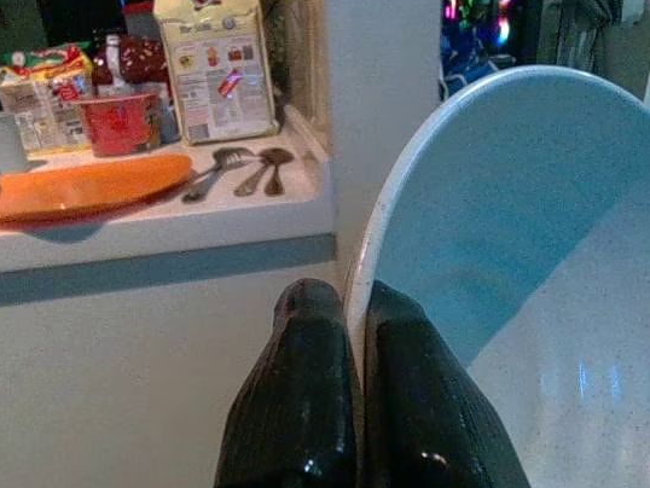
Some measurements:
what is distance of the carton near (215, 56) to the camera
I need it in centimetres. ~72.1 centimeters.
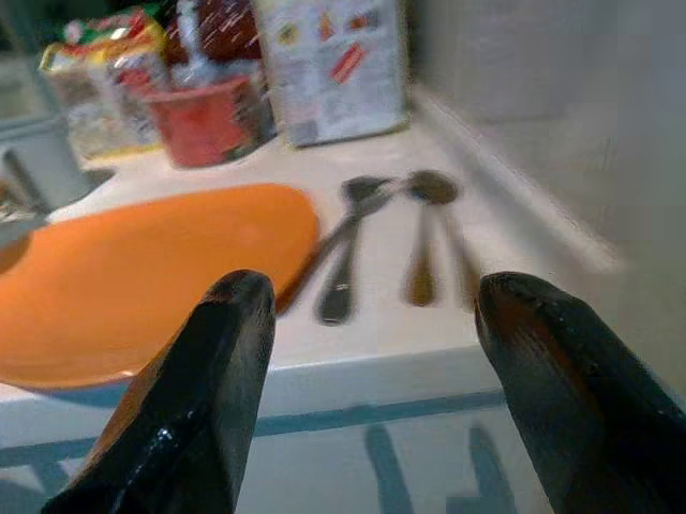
what is distance of the fork near (347, 251) to the camera
I need it in centimetres. ~28.7 centimeters.
